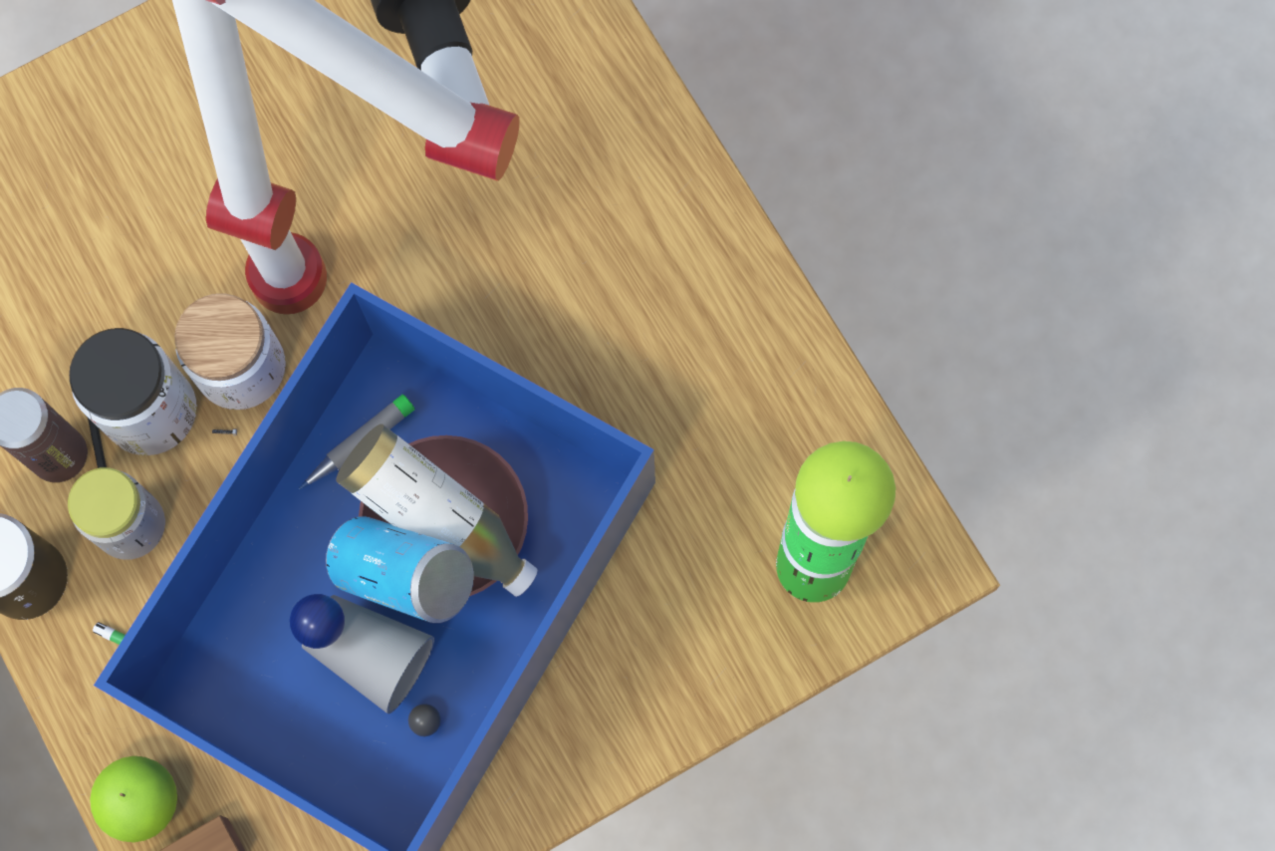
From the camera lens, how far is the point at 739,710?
183.8cm

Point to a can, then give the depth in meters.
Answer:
[399,569], 1.715 meters

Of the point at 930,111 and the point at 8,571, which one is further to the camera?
the point at 930,111

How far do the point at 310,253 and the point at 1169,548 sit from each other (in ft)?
3.783

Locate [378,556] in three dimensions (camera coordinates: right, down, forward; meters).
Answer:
(-0.213, 0.108, 1.737)

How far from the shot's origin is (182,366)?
1843mm

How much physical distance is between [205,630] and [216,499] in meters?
0.151

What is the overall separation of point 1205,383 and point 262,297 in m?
1.230

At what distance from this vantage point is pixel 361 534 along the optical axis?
176.6 cm

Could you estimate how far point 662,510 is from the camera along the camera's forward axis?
1.885 meters

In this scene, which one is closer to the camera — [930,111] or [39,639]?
[39,639]

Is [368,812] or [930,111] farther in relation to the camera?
[930,111]

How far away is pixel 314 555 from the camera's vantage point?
1877 millimetres

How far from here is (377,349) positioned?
1926mm

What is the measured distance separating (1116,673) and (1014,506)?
0.229 m

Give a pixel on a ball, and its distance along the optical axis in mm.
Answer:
(424, 719), 1810 mm

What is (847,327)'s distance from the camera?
102.53 inches

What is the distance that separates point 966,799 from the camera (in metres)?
2.454

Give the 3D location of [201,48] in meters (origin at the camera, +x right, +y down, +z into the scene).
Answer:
(-0.315, -0.273, 1.531)
